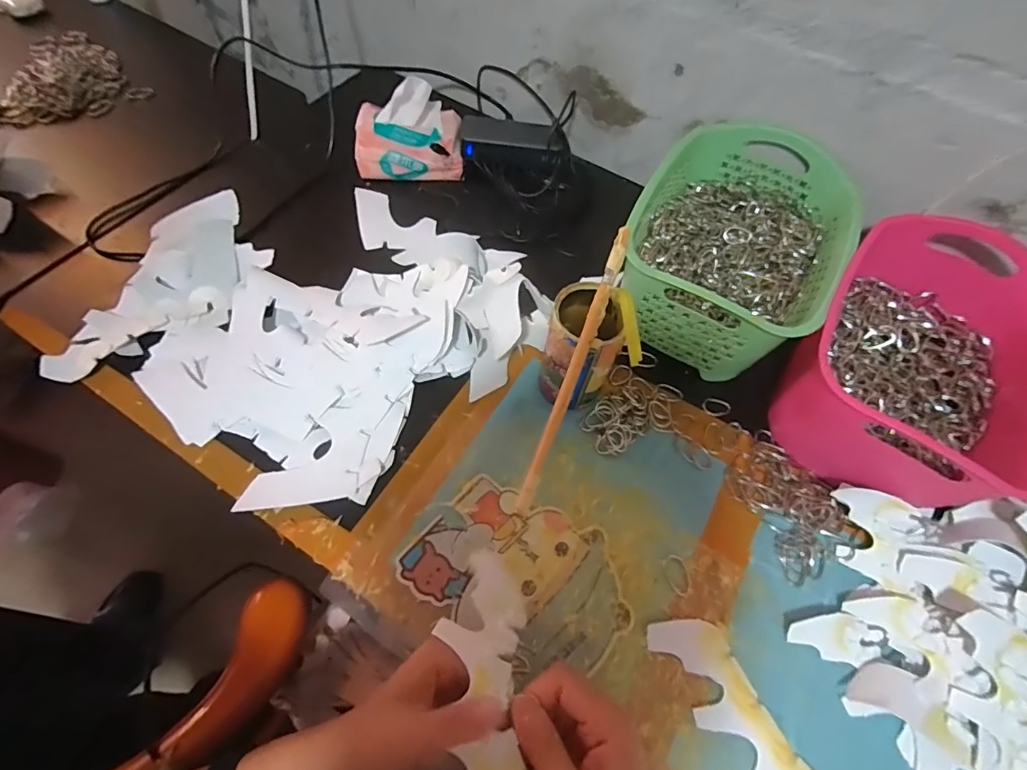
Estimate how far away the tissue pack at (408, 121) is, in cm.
60.9
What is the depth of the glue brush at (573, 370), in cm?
36.6
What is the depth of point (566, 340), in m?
0.403
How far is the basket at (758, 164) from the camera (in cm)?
51.6
